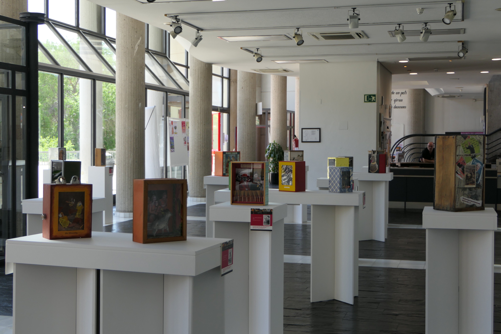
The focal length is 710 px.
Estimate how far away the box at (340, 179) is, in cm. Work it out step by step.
Edge pixels: (340, 166), (340, 193)
Actual span: about 26.1 cm
Apparent span = 193 - 166 = 27 px
Distance from the camera = focal length * actual span / apparent span = 710 * 26.1 / 27 = 686.3 cm
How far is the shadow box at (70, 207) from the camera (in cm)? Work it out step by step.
Edge pixels: (67, 184), (67, 238)
Actual span: about 28.3 cm
Apparent span = 238 - 184 = 54 px
Distance from the camera = focal length * actual span / apparent span = 710 * 28.3 / 54 = 372.1 cm
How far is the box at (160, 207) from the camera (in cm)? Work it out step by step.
Edge pixels: (159, 178), (159, 242)
Actual span: about 30.5 cm
Apparent span = 242 - 178 = 64 px
Distance from the camera = focal length * actual span / apparent span = 710 * 30.5 / 64 = 338.4 cm
